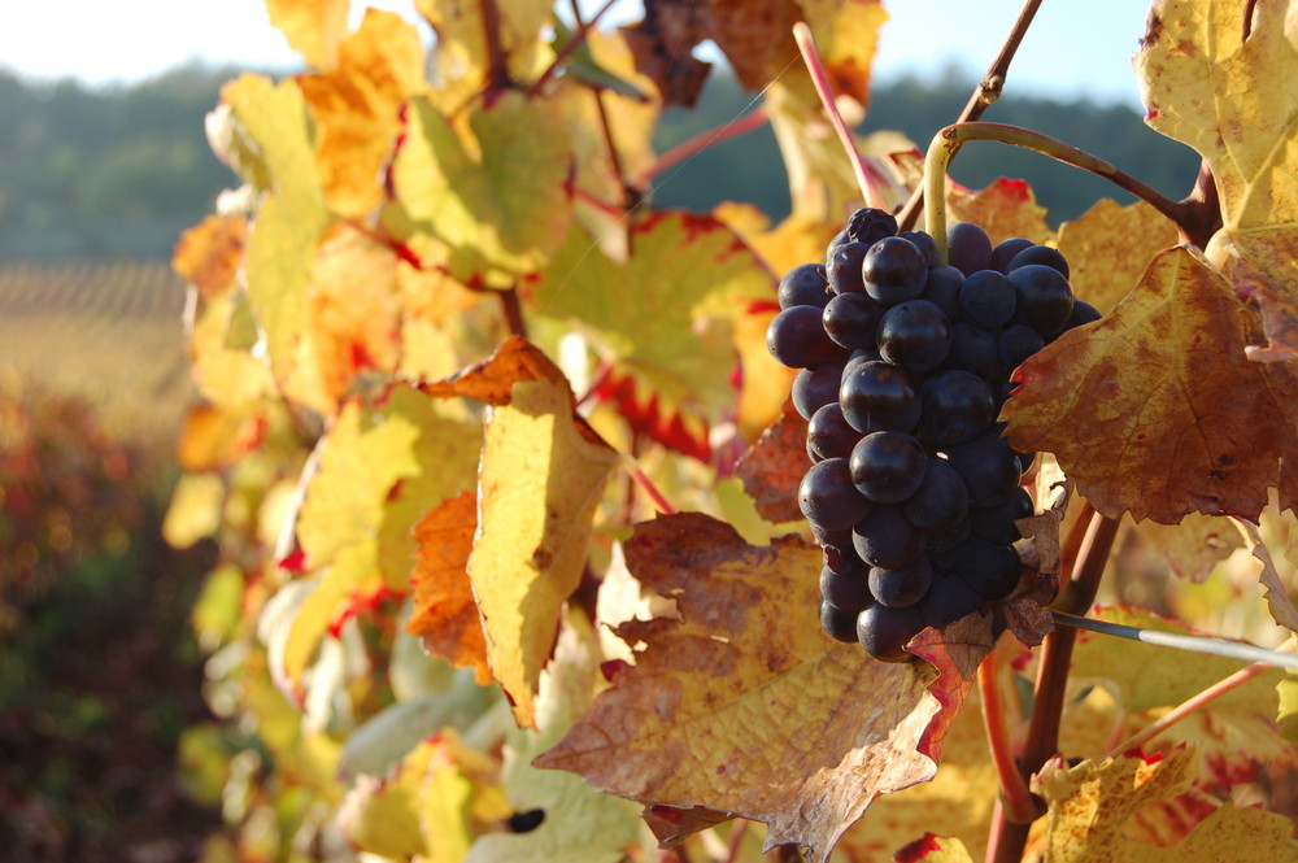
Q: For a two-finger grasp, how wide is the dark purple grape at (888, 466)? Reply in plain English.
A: roughly 14mm
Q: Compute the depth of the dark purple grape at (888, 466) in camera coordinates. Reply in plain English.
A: About 286mm.
